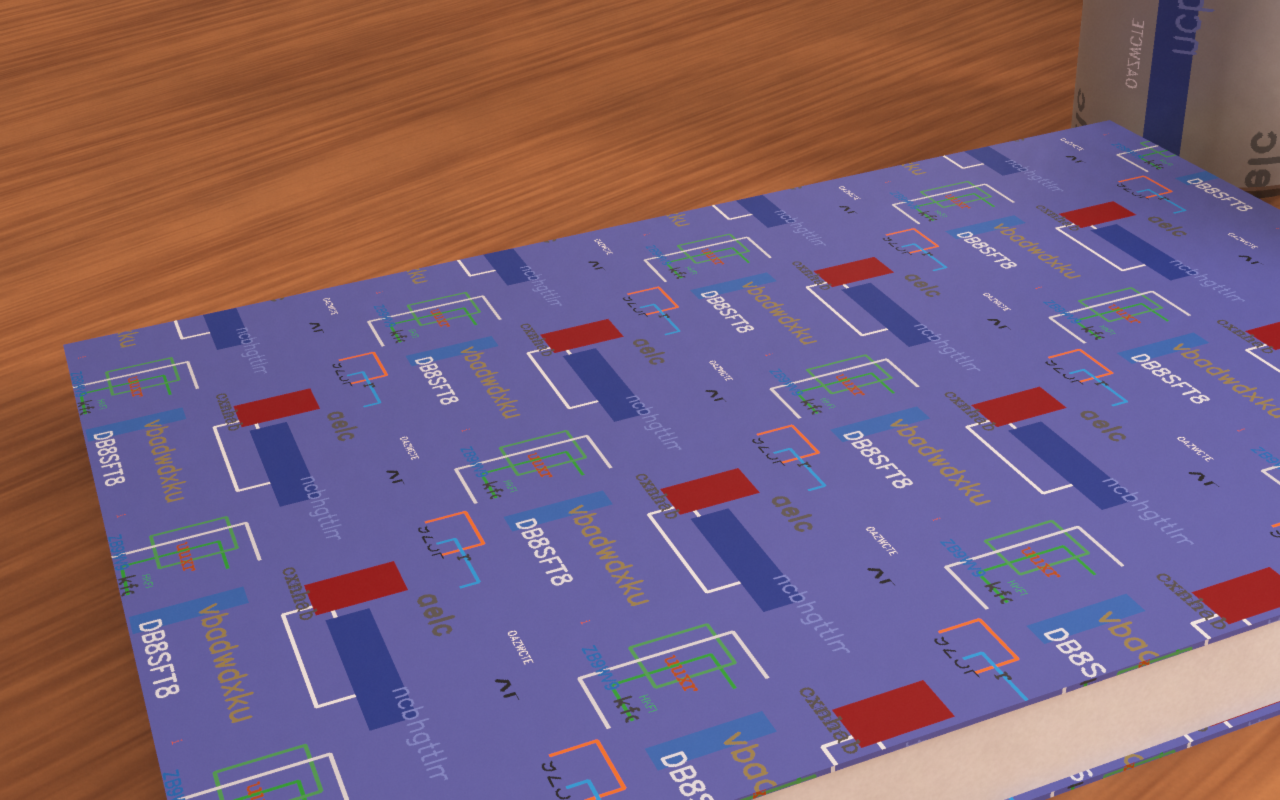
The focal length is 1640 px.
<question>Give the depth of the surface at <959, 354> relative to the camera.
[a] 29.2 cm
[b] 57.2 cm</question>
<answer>[a]</answer>
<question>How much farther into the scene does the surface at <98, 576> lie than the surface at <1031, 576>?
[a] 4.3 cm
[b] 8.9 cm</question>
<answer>[a]</answer>
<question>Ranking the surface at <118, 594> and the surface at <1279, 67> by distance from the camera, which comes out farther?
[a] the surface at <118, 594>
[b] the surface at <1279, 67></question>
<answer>[b]</answer>
